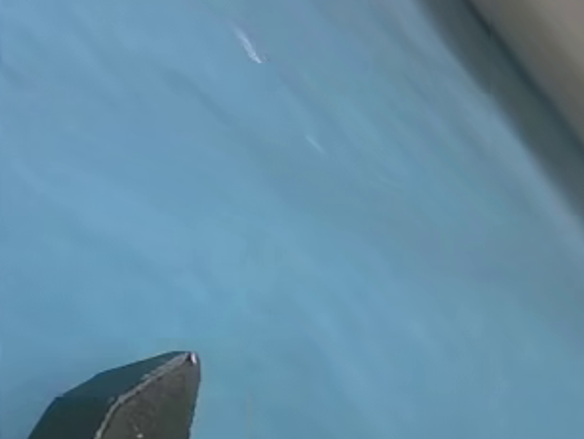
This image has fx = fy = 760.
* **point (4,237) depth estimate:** 6 inches
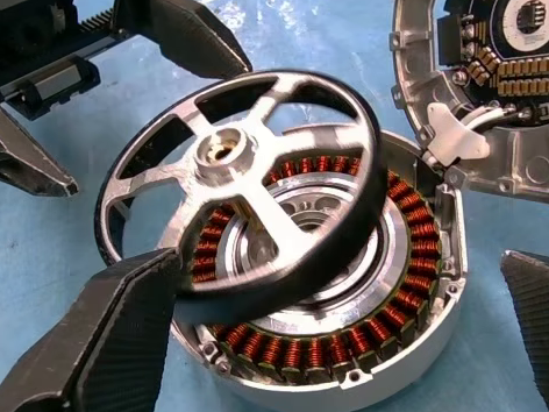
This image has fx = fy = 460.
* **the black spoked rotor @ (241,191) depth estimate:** 5 inches
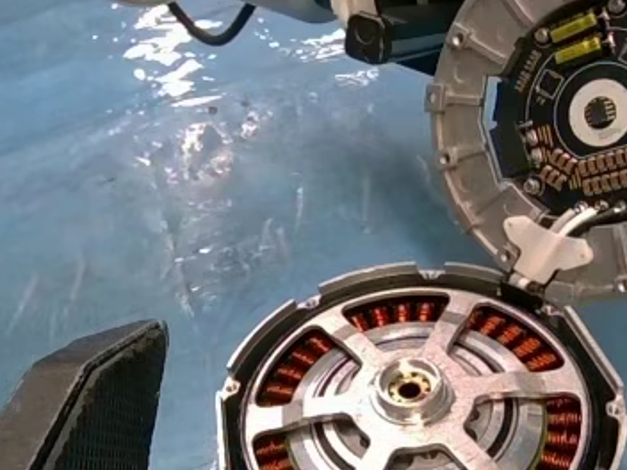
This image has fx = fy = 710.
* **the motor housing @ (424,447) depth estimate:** 6 inches
